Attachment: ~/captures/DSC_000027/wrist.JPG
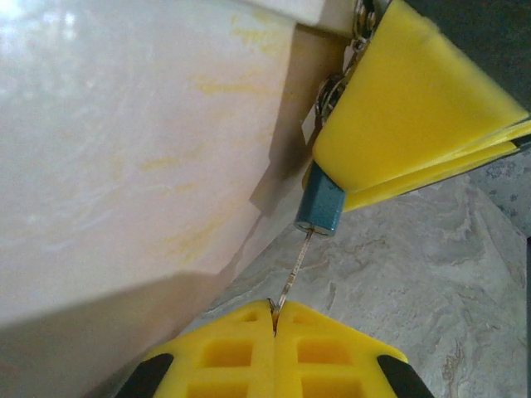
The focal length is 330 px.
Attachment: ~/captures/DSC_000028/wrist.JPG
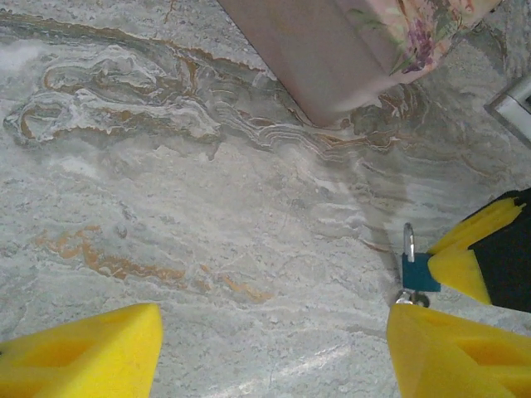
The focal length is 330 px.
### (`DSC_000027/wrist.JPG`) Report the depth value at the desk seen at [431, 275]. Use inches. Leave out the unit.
12.9

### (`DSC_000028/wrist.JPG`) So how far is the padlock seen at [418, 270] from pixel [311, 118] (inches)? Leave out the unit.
5.0

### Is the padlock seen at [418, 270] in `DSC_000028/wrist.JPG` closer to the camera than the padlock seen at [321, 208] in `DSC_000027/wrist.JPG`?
Nope.

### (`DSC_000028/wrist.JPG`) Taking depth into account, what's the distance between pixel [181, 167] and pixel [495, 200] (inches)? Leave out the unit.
7.0

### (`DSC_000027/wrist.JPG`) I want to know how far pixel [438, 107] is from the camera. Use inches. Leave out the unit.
2.4

